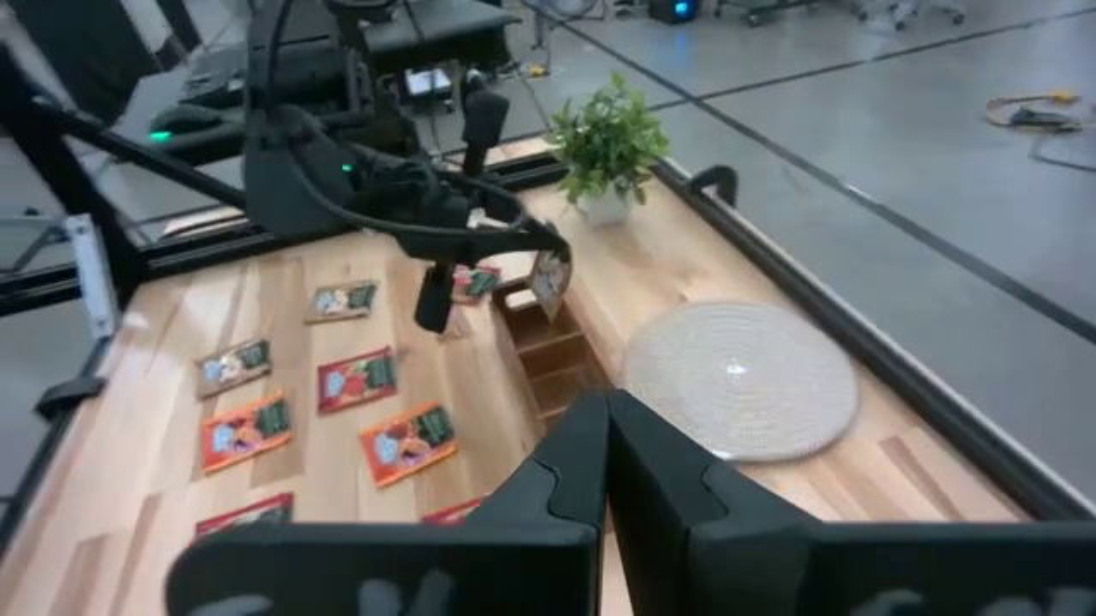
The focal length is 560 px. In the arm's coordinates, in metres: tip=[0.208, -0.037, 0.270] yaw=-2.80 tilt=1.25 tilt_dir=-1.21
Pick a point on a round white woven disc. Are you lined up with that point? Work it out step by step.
Round white woven disc: pixel (740, 373)
Going straight down, the gripper lands: below the image
Error right in the image ≈ 0.138 m
Error up in the image ≈ 0.271 m
Image right, in the arm's axes = (cos(yaw), sin(yaw)) = (cos(-2.80), sin(-2.80)) = (-0.942, -0.335)
Image up, in the arm's axes = (-sin(yaw), cos(yaw)) = (0.335, -0.942)
Move = error right · image right + error up · image up = 0.138 · (-0.942, -0.335) + 0.271 · (0.335, -0.942) = (-0.039, -0.302) m
Goal = tip + move = (0.208, -0.037) + (-0.039, -0.302) = (0.169, -0.339) m
Distance to move = √((-0.039)² + (-0.302)²) = 0.305 m
Lined up (within 0.02 m)? 0.305 ≥ 0.02, so no
